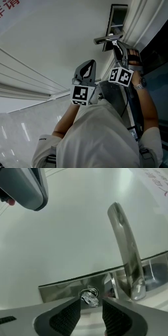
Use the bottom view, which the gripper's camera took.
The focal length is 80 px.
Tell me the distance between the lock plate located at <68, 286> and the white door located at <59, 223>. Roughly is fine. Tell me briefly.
approx 15 cm
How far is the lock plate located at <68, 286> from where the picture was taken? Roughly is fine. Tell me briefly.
About 15 cm.
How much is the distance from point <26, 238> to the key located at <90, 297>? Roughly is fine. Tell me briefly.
My estimate is 24 cm.
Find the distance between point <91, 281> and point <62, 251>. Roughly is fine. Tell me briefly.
9 cm or so.
